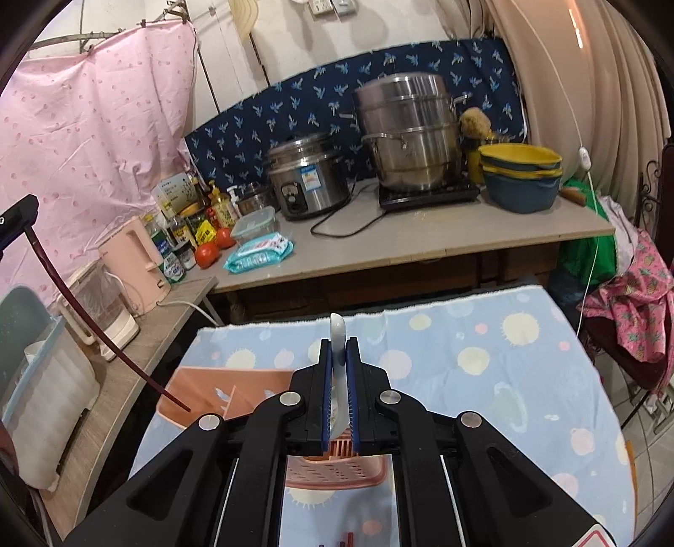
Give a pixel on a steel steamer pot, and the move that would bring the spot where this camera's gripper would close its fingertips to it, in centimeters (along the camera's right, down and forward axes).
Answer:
(409, 135), offset (17.2, -39.9, 42.2)

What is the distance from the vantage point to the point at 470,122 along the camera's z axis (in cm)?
59.5

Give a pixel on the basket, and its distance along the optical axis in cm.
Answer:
(211, 389), 22.2 cm

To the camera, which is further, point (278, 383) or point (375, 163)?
point (375, 163)

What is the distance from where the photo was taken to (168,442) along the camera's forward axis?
28.6cm

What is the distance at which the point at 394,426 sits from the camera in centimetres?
6.6

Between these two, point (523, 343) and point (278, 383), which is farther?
point (523, 343)

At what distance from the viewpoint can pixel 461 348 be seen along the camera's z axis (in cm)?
32.1

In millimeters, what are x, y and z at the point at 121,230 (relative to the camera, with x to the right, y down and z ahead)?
(-572, -139, 500)

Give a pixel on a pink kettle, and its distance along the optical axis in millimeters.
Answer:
(135, 257), 544 millimeters

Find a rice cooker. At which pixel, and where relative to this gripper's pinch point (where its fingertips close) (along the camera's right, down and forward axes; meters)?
(306, 177), offset (-0.100, -0.356, 0.611)

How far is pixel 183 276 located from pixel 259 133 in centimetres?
65.5

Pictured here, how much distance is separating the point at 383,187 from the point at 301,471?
0.729 metres

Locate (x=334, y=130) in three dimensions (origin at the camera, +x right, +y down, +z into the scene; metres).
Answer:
(-0.018, -0.593, 0.893)

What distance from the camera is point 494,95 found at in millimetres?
617

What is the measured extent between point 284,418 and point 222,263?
0.784 meters

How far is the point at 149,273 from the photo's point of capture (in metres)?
0.588

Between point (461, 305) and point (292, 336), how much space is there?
28.1 centimetres

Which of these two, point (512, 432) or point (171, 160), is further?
point (171, 160)

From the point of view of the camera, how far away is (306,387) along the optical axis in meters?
0.084

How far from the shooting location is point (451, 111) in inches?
20.53

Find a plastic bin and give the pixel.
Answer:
(38, 379)

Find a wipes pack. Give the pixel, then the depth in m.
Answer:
(259, 253), 0.638 m
